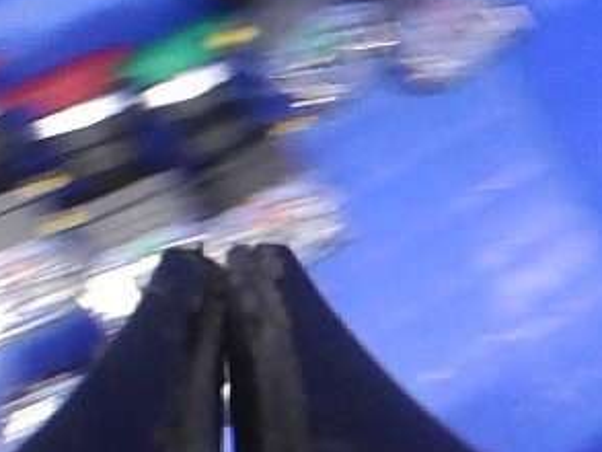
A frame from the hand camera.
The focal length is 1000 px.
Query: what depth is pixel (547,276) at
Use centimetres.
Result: Roughly 33.9 cm
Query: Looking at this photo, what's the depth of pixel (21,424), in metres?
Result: Roughly 0.284 m
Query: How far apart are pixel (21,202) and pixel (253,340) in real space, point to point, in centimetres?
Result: Roughly 18.8 cm
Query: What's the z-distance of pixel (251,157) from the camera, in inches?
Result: Roughly 11.3 in
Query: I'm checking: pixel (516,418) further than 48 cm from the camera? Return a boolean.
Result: False
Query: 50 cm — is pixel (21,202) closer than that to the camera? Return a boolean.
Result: True
